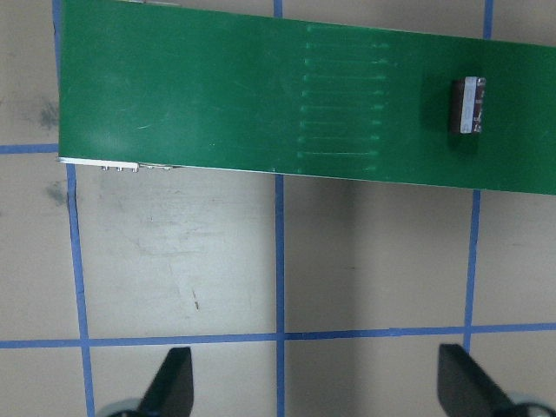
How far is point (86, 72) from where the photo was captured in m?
0.384

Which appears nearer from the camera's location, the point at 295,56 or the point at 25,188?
the point at 295,56

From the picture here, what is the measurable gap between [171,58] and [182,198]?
0.160m

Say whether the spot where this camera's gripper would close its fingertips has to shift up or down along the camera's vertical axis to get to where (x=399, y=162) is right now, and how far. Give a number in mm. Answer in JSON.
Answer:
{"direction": "up", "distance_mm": 105}

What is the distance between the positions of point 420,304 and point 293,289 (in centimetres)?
16.5

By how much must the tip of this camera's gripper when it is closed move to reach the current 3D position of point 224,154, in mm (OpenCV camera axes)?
(-69, -112, 238)

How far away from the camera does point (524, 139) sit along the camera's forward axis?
420 millimetres

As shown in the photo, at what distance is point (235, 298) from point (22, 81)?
34.9 centimetres

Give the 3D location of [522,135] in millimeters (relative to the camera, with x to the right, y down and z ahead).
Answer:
(252, -76, 420)

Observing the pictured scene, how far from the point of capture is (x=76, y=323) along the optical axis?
1.614ft

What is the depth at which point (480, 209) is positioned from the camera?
0.498m

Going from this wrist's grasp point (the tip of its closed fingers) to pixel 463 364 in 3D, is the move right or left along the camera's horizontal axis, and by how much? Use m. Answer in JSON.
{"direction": "right", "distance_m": 0.046}

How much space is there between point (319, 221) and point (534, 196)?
271mm

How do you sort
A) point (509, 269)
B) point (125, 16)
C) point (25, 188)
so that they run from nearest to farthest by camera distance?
1. point (125, 16)
2. point (25, 188)
3. point (509, 269)

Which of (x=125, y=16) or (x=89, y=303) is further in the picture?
(x=89, y=303)

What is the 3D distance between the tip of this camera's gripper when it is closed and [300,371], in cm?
38.6

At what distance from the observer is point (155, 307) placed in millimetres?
494

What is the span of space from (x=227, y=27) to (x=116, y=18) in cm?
10.4

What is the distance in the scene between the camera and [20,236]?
0.473 meters

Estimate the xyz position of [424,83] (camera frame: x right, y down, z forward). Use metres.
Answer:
(0.146, -0.127, 0.411)

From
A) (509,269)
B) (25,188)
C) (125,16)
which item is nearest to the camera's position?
(125,16)

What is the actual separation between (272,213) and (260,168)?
0.312 ft

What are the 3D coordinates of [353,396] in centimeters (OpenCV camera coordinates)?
(9.3, 24.7, 52.4)

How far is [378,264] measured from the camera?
19.71 inches

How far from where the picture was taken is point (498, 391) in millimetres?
113

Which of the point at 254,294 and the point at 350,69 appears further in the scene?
the point at 254,294

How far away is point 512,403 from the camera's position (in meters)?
0.111
